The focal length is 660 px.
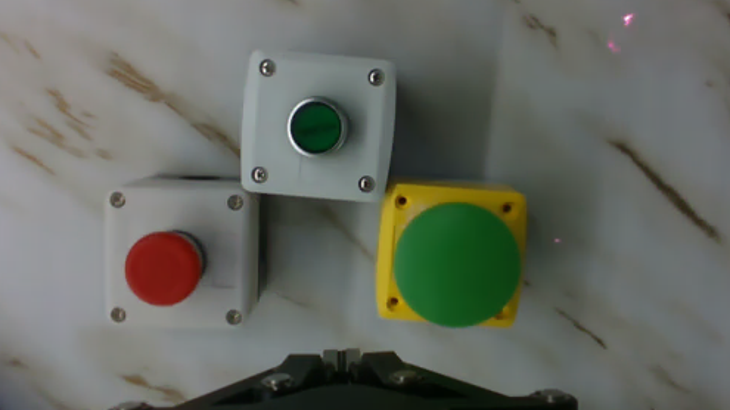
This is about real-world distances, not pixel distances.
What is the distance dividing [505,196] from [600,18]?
133 millimetres

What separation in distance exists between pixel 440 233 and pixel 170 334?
0.625ft

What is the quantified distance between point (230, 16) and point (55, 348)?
22.6 cm

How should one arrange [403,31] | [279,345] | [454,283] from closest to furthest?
1. [454,283]
2. [403,31]
3. [279,345]

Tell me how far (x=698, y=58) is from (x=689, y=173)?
67 mm

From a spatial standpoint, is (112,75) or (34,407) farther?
(34,407)

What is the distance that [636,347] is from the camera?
0.412m

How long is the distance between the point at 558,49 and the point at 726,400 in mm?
238

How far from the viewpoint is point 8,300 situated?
40.2 centimetres

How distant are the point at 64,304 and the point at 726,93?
41.1 centimetres

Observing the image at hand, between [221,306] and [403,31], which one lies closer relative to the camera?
[221,306]

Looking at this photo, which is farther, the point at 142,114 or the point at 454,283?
the point at 142,114

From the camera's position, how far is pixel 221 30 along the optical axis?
381mm

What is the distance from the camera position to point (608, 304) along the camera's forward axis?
408mm

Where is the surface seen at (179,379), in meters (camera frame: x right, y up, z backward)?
(-0.113, -0.106, -0.411)

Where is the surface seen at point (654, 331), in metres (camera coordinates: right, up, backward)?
(0.174, -0.076, -0.410)

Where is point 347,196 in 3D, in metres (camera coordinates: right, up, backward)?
(-0.009, 0.004, -0.323)

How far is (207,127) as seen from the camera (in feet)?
1.276

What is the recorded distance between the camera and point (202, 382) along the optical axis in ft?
1.349

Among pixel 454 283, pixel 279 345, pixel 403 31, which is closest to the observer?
pixel 454 283

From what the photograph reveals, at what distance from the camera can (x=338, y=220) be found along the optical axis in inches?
15.65

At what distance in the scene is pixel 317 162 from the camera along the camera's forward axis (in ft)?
1.047

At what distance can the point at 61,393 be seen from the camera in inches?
16.17
